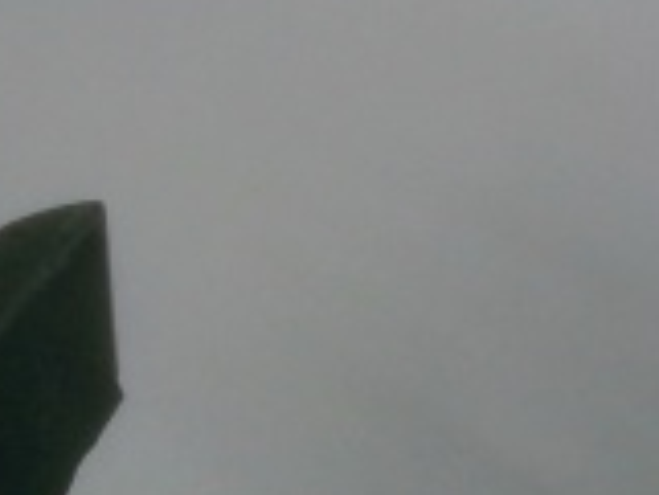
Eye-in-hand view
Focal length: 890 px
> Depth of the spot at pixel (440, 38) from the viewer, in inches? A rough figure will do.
Somewhere near 11 inches.
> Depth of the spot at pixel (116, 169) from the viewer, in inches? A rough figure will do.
Somewhere near 10 inches.
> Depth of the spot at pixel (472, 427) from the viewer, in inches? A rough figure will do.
Somewhere near 8 inches.
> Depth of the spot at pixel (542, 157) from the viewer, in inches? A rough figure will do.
Somewhere near 10 inches.
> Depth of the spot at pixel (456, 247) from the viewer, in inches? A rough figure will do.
Somewhere near 9 inches.
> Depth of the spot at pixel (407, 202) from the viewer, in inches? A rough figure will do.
Somewhere near 9 inches.
